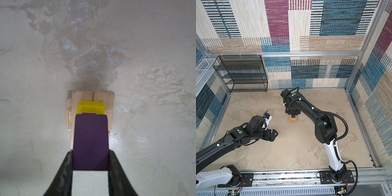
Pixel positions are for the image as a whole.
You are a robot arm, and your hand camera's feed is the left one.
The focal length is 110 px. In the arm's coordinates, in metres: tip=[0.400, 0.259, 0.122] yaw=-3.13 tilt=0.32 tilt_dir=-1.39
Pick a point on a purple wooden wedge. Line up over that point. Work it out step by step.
Purple wooden wedge: pixel (90, 132)
Spot straight below the gripper: (88, 159)
Offset right in the image ≈ 0.001 m
Offset up in the image ≈ 0.021 m
Image right, in the arm's axes = (cos(yaw), sin(yaw)) = (cos(-3.13), sin(-3.13)) = (-1.000, -0.012)
Image up, in the arm's axes = (-sin(yaw), cos(yaw)) = (0.012, -1.000)
Move = offset right × image right + offset up × image up = 0.001 × (-1.000, -0.012) + 0.021 × (0.012, -1.000) = (-0.001, -0.021) m
Goal = tip + move = (0.400, 0.259) + (-0.001, -0.021) = (0.399, 0.238) m
Distance to move = √((-0.001)² + (-0.021)²) = 0.021 m
Lined up before the move (within 0.02 m)? 0.021 ≥ 0.02, so no
